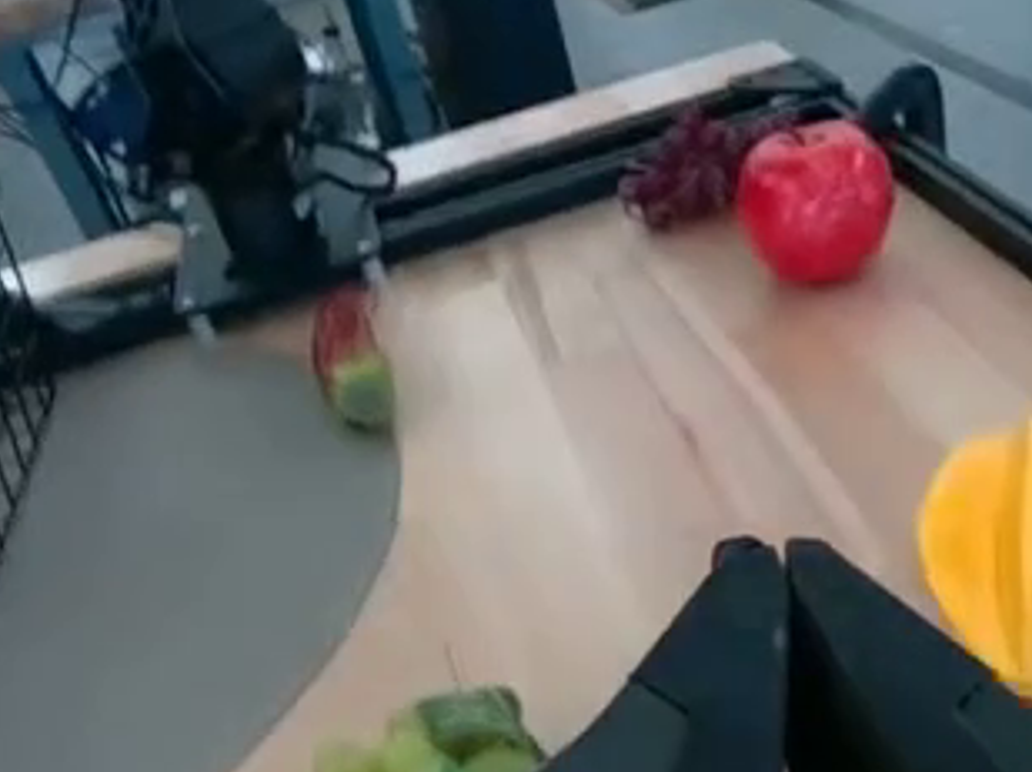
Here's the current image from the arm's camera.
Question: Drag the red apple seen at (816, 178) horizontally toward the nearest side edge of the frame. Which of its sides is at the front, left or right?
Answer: right

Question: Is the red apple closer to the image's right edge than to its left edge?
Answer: yes

